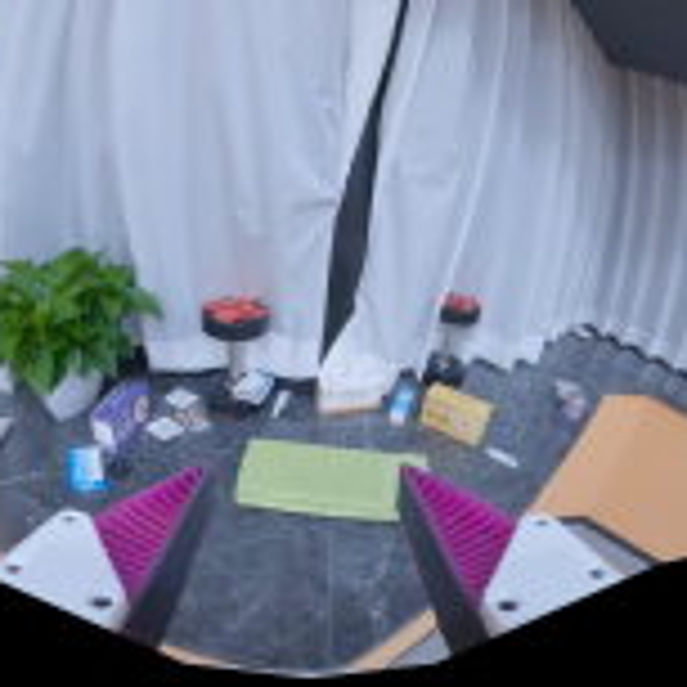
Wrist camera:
Tell which is farther away: the dark table located at x=280, y=594 or the yellowish box located at x=460, y=410. Tell me briefly.
The yellowish box, by depth.
The towel located at x=321, y=482 — depth? [cm] Tell me briefly.
75.6 centimetres or so.
From the camera, how far is the jar located at x=240, y=339? [cm] Answer in a sentence.
I'd estimate 85.3 centimetres.
how much behind the leafy plant located at x=60, y=312 is the surface at x=603, y=347
[cm] Answer in a sentence.
The surface at x=603, y=347 is farther by 111.0 centimetres.
is the surface at x=496, y=307 further away than 70 centimetres from cam
yes
how far past the surface at x=114, y=446 is the surface at x=455, y=339, depth-wise
[cm] Tell me briefly.
By about 52.4 centimetres.
